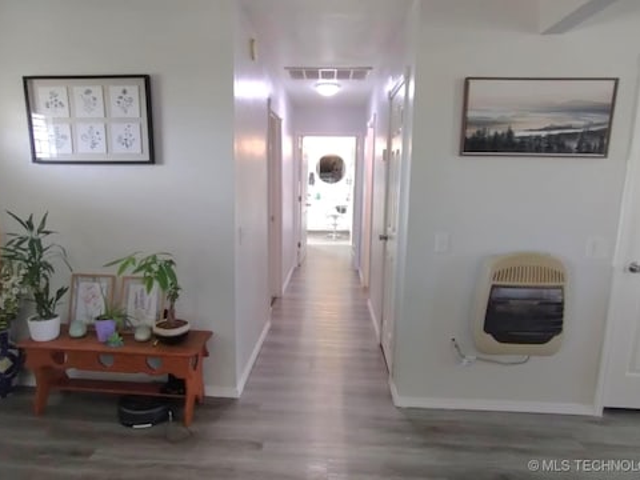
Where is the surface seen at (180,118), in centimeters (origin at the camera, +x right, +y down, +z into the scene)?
(-82, -71, 241)

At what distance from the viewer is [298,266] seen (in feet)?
21.0

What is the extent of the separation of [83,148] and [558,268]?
282 cm

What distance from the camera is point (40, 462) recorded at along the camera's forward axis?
2017 mm

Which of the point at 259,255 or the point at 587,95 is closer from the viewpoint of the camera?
the point at 587,95

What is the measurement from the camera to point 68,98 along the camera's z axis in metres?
2.41

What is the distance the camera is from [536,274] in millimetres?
2338

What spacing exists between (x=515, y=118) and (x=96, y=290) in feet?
8.79

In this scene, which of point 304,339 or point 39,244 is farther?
point 304,339

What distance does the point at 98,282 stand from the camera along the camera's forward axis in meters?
2.59

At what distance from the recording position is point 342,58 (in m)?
3.63

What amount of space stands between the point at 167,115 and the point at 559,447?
2.83 metres

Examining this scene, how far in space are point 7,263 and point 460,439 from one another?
2.86m

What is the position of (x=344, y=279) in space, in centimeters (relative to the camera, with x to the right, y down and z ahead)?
(33, 54, 577)

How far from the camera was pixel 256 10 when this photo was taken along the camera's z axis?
8.54ft

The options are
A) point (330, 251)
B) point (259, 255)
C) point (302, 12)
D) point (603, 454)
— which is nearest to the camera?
point (603, 454)

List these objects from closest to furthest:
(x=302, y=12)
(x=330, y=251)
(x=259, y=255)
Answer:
(x=302, y=12)
(x=259, y=255)
(x=330, y=251)

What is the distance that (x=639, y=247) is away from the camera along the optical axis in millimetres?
2450

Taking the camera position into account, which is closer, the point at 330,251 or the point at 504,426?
the point at 504,426

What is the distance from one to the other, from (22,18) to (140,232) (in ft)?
4.62

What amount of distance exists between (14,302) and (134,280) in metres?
0.69

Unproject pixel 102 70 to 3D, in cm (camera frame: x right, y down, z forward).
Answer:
(-127, -99, 239)

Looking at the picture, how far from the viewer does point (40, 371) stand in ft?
7.84
